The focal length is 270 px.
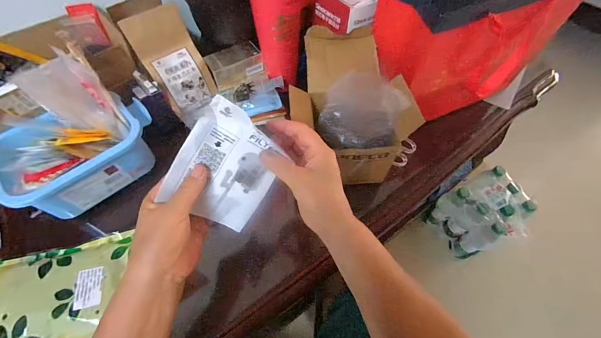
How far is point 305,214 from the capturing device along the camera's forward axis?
0.32 meters

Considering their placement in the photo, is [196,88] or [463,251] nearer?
[196,88]

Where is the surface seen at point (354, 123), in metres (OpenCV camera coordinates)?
(0.078, -0.065, 0.388)

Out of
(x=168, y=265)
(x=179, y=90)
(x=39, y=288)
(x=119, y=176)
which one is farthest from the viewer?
(x=179, y=90)

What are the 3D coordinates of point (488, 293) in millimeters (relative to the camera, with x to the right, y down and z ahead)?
(548, 364, 790)

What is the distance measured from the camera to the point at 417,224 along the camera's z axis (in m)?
0.95

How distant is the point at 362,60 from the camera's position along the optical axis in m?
0.47

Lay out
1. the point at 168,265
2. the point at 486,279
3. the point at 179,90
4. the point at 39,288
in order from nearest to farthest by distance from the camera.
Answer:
the point at 168,265 < the point at 39,288 < the point at 179,90 < the point at 486,279

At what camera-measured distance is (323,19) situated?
50.3 centimetres

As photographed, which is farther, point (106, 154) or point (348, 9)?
point (348, 9)

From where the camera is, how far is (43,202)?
381 millimetres

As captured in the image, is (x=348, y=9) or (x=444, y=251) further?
(x=444, y=251)

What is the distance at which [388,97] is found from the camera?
372 mm

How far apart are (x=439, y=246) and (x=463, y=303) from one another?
181mm

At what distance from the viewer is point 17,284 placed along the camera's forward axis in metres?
0.36

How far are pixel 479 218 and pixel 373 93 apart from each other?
62.5 centimetres

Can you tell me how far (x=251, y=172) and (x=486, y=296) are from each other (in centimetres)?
85.8

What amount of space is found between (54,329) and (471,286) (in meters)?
0.98

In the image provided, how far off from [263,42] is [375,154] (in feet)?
1.01

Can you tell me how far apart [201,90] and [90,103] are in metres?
0.18

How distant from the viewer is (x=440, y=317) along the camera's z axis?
317 millimetres

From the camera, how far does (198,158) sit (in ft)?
0.93

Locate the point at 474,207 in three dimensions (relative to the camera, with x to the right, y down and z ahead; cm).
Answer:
(49.9, 11.1, 77.4)
